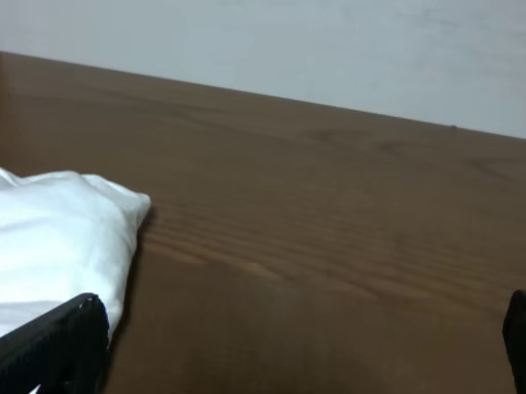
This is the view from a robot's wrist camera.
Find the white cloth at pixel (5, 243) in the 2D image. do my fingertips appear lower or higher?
lower

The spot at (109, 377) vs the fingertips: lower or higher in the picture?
lower

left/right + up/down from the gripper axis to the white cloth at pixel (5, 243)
left 0.18 m / down 0.08 m

